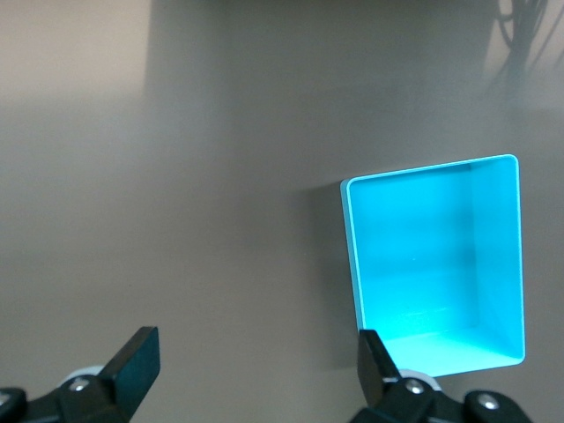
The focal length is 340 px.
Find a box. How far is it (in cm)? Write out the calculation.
Position in the image: (422, 265)
Edges: (428, 167), (453, 373)
Size in pixels = sqrt((453 - 428)**2 + (373 - 167)**2) = 208 px
Actual size ~ 31.3 cm
Distance from the camera = focal length * actual size / size in pixels = 340 * 31.3 / 208 = 51.2 cm
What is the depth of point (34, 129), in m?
0.521
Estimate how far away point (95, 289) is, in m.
0.555
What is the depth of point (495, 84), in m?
0.528
